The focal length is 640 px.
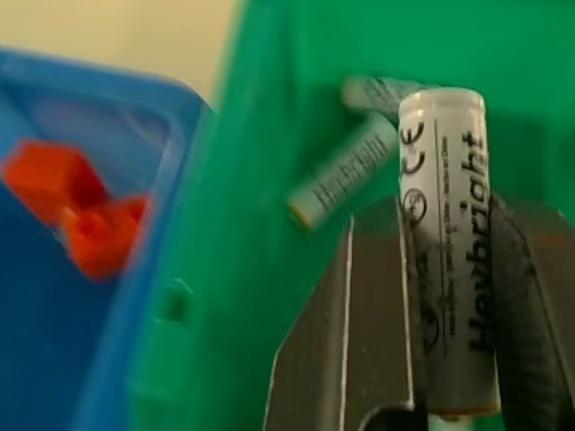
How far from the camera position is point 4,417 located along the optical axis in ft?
0.669

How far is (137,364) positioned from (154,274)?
3.4 cm

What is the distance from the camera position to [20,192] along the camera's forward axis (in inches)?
7.85

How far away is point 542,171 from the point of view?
228mm

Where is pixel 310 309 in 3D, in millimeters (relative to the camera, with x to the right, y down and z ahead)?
(3, 10, 69)

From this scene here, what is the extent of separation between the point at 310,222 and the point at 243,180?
5.5cm

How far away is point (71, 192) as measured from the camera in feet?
0.646

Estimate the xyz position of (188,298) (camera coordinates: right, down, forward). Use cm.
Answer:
(-2.1, 1.8, 14.2)

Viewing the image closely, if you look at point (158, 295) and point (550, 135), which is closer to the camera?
point (158, 295)

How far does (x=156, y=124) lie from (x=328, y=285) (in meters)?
0.125

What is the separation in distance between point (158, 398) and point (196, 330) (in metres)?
0.016

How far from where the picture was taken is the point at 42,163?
197mm

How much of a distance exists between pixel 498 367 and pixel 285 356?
31 mm

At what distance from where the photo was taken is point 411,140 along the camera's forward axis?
3.67 inches

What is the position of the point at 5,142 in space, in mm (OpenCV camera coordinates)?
(-91, -24, 215)

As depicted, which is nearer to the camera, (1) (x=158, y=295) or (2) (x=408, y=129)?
(2) (x=408, y=129)

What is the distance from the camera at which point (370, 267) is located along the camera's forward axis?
71 millimetres

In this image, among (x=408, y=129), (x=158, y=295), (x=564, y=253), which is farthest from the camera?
(x=158, y=295)

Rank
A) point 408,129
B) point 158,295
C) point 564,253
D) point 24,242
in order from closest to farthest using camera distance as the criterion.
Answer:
point 564,253 → point 408,129 → point 158,295 → point 24,242

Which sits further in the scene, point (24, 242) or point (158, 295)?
point (24, 242)

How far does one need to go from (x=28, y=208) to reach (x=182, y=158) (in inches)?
3.13

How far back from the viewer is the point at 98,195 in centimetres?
20.9

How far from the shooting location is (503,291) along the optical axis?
78 mm
